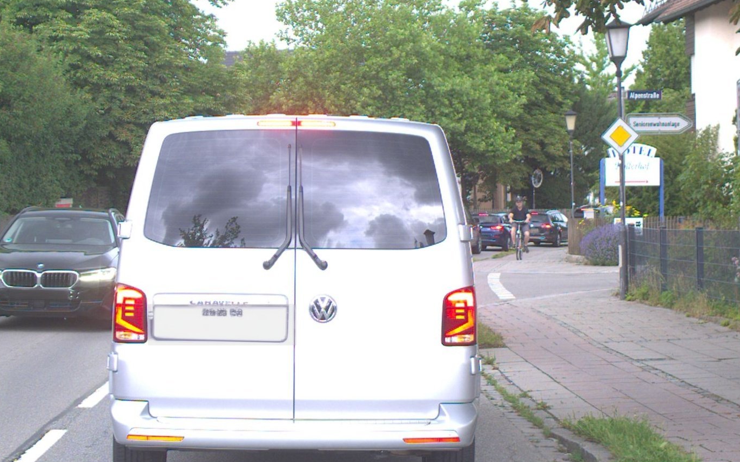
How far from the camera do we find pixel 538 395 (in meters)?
14.8

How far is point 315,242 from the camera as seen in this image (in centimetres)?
875

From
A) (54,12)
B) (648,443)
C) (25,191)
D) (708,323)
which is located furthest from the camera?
(54,12)

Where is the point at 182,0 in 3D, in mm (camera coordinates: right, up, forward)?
(-6082, 7431, 59809)

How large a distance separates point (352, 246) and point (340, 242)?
6cm

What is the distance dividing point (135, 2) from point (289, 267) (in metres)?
50.0

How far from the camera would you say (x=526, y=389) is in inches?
609

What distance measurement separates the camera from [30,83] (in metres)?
44.1

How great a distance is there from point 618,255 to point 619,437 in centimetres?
3308

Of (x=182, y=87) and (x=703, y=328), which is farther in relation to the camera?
(x=182, y=87)

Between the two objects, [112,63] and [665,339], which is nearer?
[665,339]

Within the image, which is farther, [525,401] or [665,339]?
[665,339]

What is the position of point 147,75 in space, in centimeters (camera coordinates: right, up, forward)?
(-675, 470, 5610)

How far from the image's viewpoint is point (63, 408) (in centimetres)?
1376

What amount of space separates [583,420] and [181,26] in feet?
150

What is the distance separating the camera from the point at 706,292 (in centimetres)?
2370

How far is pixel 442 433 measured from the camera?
872 cm

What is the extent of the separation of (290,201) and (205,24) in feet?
176

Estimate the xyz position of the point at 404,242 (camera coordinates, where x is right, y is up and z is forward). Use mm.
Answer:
(163, -54, 8800)

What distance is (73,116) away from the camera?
167 feet

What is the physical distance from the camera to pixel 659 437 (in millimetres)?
10696

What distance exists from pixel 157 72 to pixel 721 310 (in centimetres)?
3664

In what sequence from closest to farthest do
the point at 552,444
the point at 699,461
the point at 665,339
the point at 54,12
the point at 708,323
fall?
the point at 699,461 < the point at 552,444 < the point at 665,339 < the point at 708,323 < the point at 54,12
